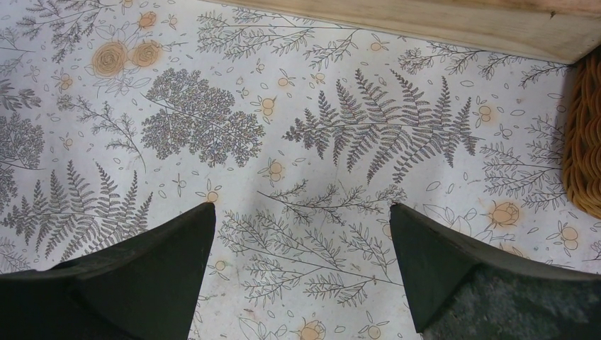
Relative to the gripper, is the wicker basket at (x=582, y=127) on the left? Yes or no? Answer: No.
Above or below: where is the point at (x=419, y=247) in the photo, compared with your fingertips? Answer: Below.
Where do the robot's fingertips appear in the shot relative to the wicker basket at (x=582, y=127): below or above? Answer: Below.
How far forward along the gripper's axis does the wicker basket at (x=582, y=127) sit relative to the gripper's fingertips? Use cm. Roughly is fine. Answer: 8 cm forward.
